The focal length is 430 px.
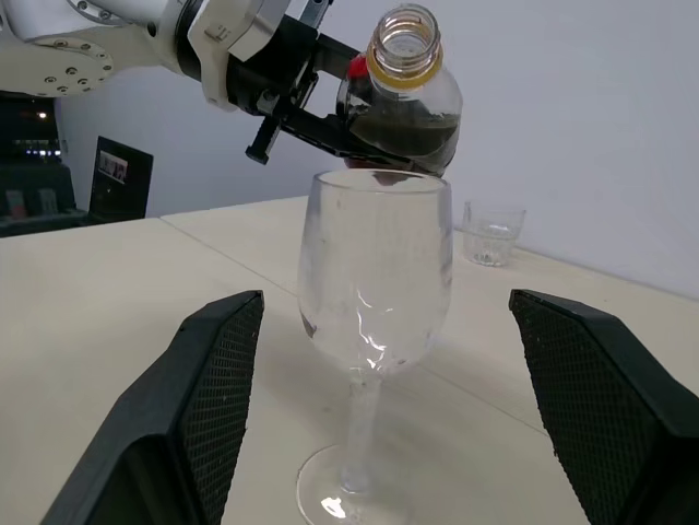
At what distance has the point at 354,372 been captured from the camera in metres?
0.186

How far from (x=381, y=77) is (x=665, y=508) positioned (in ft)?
0.634

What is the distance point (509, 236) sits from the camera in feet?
1.980

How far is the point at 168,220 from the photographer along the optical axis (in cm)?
67.4

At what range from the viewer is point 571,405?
77mm

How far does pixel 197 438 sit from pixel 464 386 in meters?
0.315

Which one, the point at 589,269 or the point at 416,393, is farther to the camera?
the point at 589,269

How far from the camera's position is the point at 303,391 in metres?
0.322

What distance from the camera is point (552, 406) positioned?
0.085m

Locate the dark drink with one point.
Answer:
[405, 138]

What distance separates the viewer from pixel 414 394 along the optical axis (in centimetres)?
33.1

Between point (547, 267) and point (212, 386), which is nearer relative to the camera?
point (212, 386)

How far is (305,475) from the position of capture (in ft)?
0.830

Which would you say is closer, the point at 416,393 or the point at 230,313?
the point at 230,313

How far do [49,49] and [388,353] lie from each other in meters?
0.237

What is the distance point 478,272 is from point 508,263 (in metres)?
0.074

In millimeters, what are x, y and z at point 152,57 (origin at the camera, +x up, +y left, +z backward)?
(123, 115, -256)

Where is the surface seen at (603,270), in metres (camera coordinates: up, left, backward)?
(-0.010, -0.375, -0.624)
